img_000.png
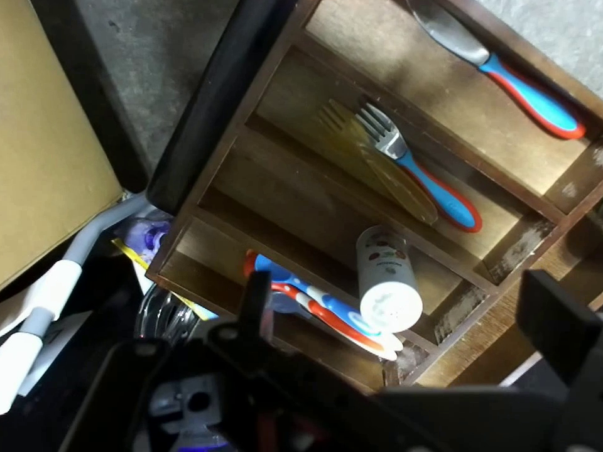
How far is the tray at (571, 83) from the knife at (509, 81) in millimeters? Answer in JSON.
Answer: {"answer_mm": 38}
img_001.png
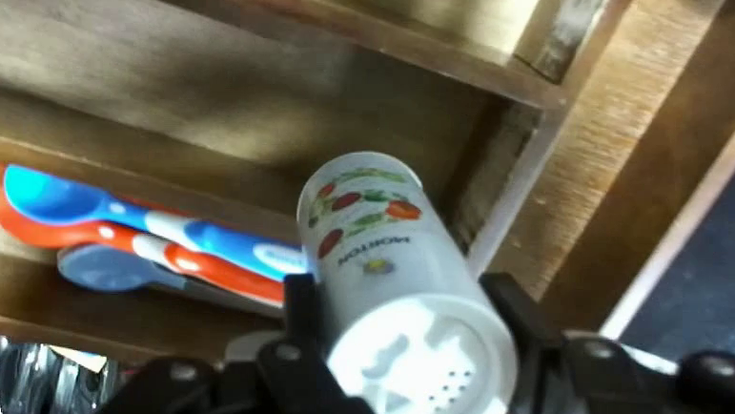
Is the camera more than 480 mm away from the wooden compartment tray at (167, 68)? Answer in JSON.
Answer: {"answer": false}
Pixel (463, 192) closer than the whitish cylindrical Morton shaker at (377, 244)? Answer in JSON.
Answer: {"answer": false}
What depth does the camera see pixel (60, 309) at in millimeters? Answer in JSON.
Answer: {"answer_mm": 251}
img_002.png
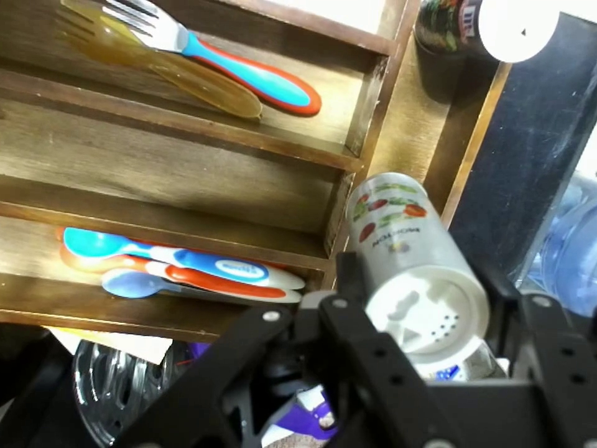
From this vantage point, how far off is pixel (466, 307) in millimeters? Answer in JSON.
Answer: {"answer_mm": 140}
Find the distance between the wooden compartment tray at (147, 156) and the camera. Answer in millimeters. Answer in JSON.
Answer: {"answer_mm": 305}
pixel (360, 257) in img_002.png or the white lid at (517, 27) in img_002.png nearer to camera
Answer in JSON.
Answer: {"answer": "pixel (360, 257) in img_002.png"}
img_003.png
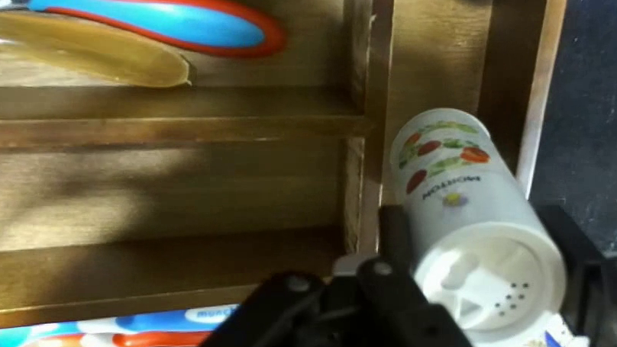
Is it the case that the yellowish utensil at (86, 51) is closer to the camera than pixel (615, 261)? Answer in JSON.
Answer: {"answer": false}
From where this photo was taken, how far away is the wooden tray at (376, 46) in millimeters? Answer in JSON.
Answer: {"answer_mm": 197}
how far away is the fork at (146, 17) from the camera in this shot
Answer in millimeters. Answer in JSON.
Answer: {"answer_mm": 208}
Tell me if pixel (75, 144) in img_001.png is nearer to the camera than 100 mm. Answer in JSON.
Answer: {"answer": false}
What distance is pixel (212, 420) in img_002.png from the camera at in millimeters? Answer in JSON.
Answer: {"answer_mm": 86}
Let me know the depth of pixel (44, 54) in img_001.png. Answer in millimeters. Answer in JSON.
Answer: {"answer_mm": 236}
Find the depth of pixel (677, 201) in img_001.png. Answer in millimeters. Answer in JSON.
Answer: {"answer_mm": 274}
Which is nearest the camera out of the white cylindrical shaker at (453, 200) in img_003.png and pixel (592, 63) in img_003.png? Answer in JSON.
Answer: {"answer": "white cylindrical shaker at (453, 200) in img_003.png"}
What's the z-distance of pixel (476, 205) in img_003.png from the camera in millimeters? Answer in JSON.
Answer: {"answer_mm": 141}
